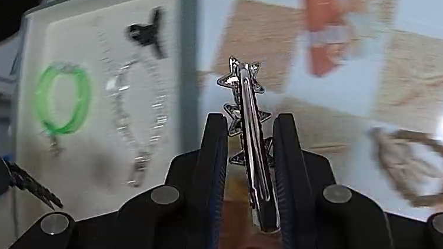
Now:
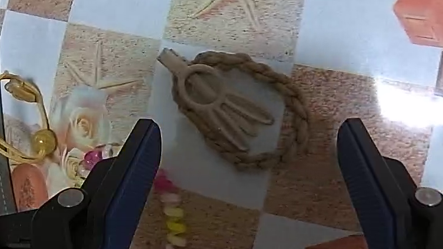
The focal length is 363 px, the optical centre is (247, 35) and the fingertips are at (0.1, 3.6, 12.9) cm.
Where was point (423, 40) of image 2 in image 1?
out of view
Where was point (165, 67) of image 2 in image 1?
[370, 138]
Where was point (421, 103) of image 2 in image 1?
out of view
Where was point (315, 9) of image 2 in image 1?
out of view
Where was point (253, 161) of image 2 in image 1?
[424, 199]
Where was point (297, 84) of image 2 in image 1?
out of view
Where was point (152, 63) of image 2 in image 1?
[357, 133]
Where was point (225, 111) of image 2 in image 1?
[413, 168]
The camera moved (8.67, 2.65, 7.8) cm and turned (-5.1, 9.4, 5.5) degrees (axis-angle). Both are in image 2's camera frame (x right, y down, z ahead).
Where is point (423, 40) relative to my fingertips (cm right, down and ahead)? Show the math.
Match in image 1: out of view, so can't triangulate
Estimated depth ≈ 14.0 cm
Right of the camera ≈ 7.4 cm
Down from the camera ≈ 0.2 cm
From the fingertips = (right, down, depth) − fingertips = (7.4, 0.2, 14.0) − (0.1, 3.6, 12.9) = (7.3, -3.4, 1.1) cm
Between the fingers? no
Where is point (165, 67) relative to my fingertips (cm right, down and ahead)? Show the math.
Match in image 1: (370, 138)
Lens distortion: too large to triangulate
Estimated depth ≈ 16.7 cm
Right of the camera = (x − centre x) × depth ÷ focal length = (165 − 247) × 16.7 ÷ 363 = -3.8 cm
Down from the camera = (y − centre y) × depth ÷ focal length = (67 − 35) × 16.7 ÷ 363 = 1.5 cm
From the fingertips = (right, down, depth) − fingertips = (-3.8, 1.5, 16.7) − (0.1, 3.6, 12.9) = (-3.9, -2.1, 3.8) cm
Between the fingers? no
